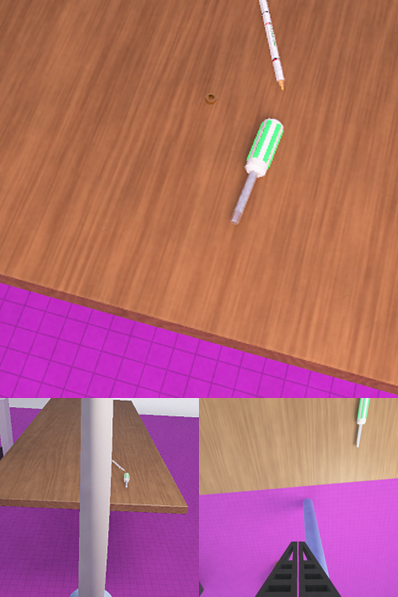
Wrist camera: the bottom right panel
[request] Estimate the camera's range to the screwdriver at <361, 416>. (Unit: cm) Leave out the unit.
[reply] 29.8
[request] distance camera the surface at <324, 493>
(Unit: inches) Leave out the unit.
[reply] 47.5
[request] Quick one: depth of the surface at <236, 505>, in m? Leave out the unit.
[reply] 1.259
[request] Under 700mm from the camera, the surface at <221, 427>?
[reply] yes
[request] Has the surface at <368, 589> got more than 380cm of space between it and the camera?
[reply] no
